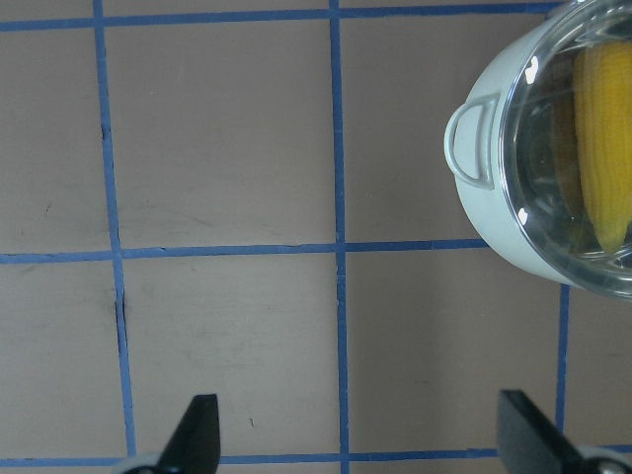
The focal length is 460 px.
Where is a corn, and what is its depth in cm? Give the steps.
Pixel: (602, 68)
Edge pixels: (602, 44), (602, 249)
Apparent span = 249 - 44 = 205 px
Physical span ~ 17.6 cm
Distance = focal length * physical span / apparent span = 460 * 17.6 / 205 = 39.5 cm
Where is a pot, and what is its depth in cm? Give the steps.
Pixel: (514, 148)
Edge pixels: (538, 28), (538, 275)
Apparent span = 275 - 28 = 247 px
Physical span ~ 20.0 cm
Distance = focal length * physical span / apparent span = 460 * 20.0 / 247 = 37.2 cm
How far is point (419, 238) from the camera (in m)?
0.485
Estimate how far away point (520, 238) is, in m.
0.367
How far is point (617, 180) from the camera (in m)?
0.391
